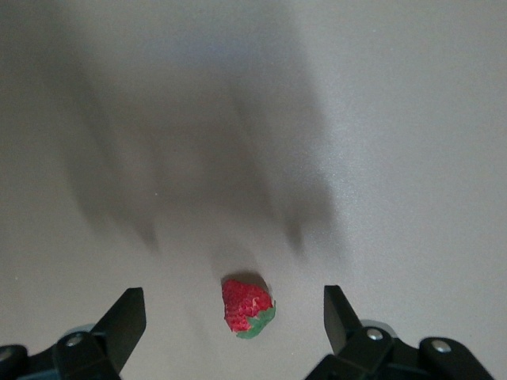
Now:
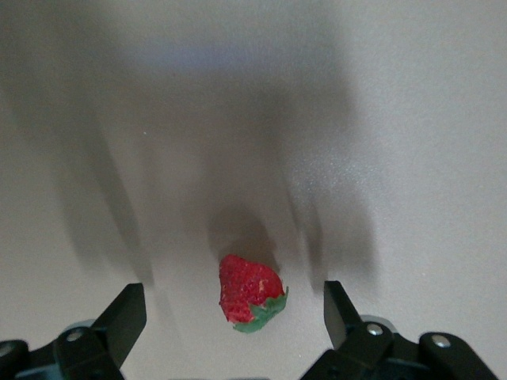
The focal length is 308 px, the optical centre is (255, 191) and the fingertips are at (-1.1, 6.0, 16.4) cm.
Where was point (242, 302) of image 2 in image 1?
[241, 316]
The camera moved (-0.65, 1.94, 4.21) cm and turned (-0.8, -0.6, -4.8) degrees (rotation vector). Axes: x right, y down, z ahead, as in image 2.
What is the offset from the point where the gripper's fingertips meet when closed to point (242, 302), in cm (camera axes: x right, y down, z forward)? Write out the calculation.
Same point in image 1: (241, 316)
Lens distortion: small
With the camera's turn undone = (241, 316) rotated by (0.8, 0.6, 4.8) degrees = (234, 309)
Shift in x = 234 - 242 = -8 px, too small to triangulate
Estimated depth: about 12.9 cm
Right of the camera = (x - centre x) * depth / focal length = (242 - 255) * 12.9 / 308 = -0.5 cm
Down from the camera = (y - centre y) * depth / focal length = (302 - 191) * 12.9 / 308 = 4.6 cm
From the fingertips = (right, down, depth) - fingertips = (-0.5, 4.6, 12.9) - (-1.1, 6.0, 16.4) = (0.6, -1.4, -3.5) cm
Between the fingers? maybe
